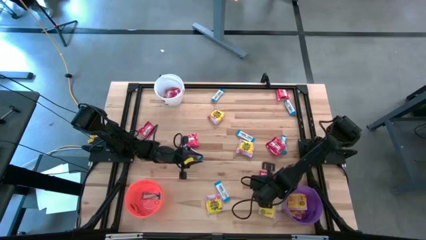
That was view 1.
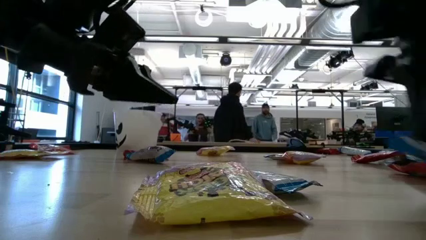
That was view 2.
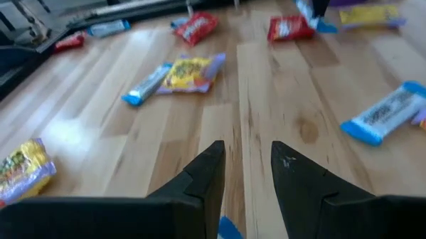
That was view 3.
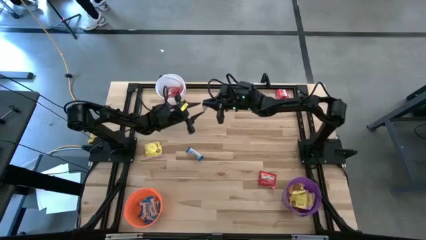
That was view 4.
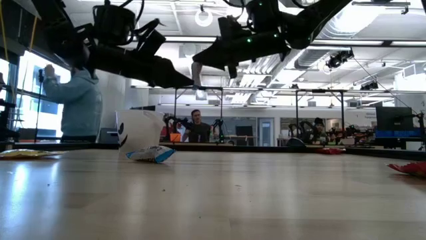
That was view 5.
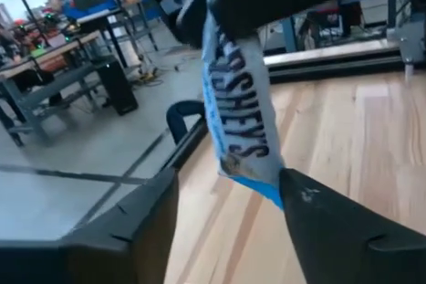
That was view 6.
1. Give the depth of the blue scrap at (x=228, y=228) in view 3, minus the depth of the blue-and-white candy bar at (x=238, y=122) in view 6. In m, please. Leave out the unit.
0.047
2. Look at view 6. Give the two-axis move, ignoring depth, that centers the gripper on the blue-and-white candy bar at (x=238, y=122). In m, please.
right 0.002, up 0.022
